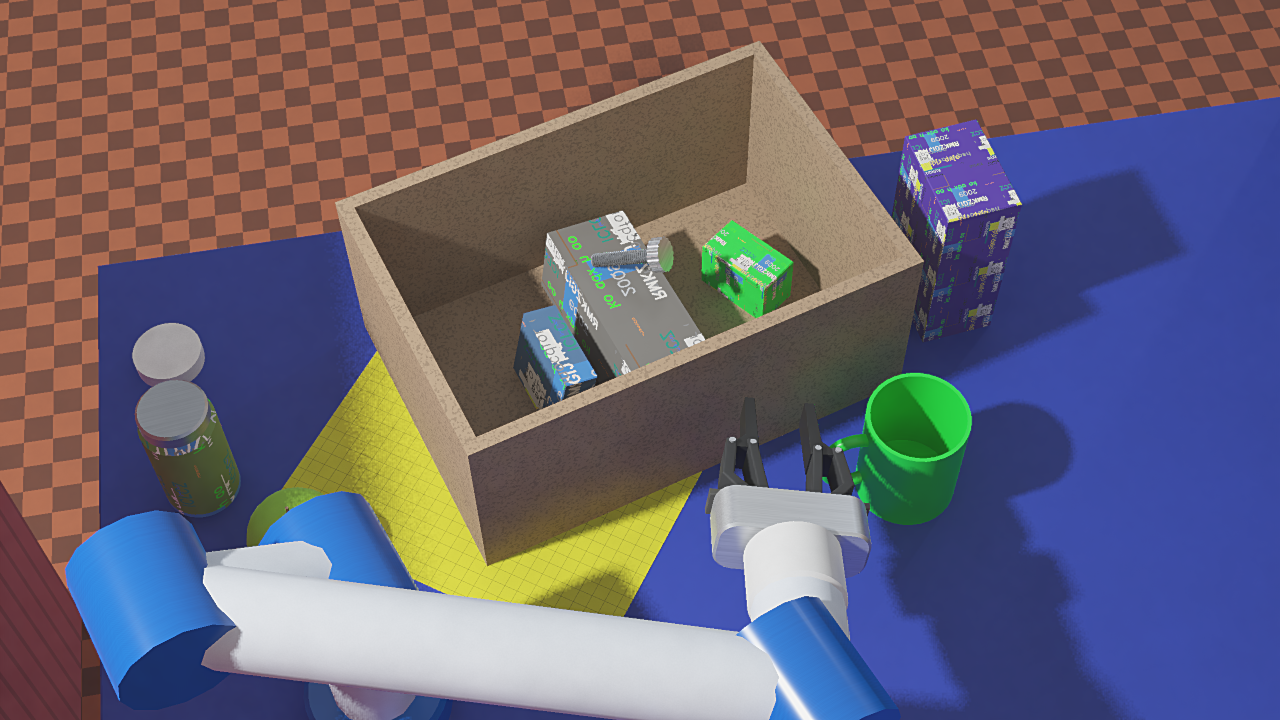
<question>If you measured straight from the bolt @ [651, 256] to the box @ [746, 270] with a ruler, what would you get in centimetres?</question>
<answer>about 11 centimeters</answer>
<question>How far does the camera sit from the mug @ [914, 431] in centimetres?</question>
<answer>about 145 centimeters</answer>
<question>I want to know how far the box @ [746, 270] is from the camera. Use centimetres.</question>
<answer>about 150 centimeters</answer>
